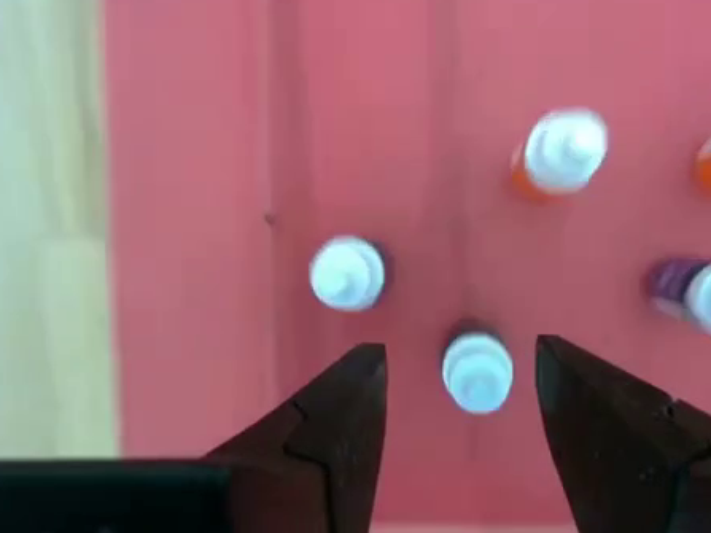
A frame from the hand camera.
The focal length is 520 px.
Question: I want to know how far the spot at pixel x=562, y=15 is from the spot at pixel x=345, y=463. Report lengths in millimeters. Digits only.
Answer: 150

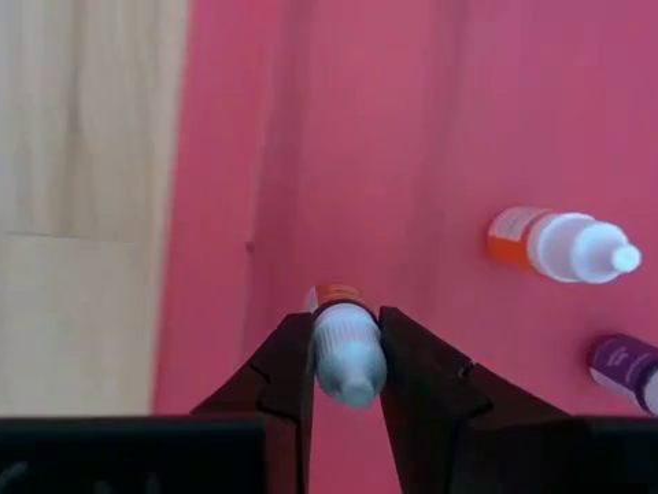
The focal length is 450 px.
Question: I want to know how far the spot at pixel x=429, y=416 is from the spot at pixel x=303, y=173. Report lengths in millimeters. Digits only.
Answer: 92

